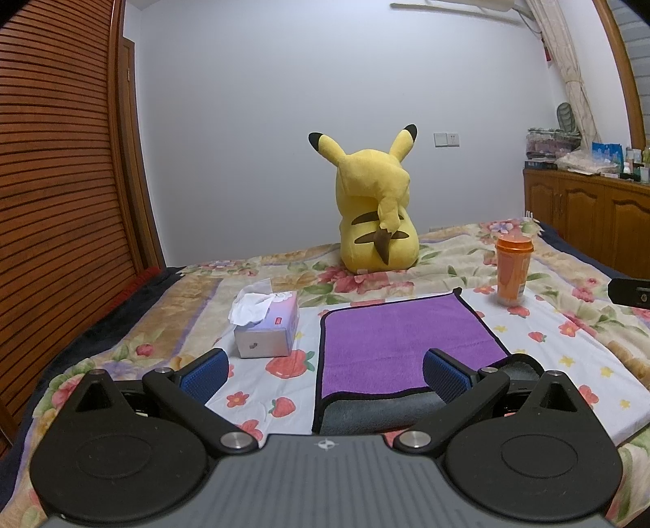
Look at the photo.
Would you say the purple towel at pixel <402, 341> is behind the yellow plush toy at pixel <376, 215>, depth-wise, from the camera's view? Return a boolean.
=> false
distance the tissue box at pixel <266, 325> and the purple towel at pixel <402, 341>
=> 22.6cm
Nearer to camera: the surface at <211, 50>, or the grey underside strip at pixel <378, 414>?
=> the grey underside strip at pixel <378, 414>
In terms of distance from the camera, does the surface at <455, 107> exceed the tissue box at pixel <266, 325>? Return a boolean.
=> true
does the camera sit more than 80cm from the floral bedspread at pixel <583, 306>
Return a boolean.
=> false
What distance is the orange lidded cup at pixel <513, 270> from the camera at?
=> 50.8cm
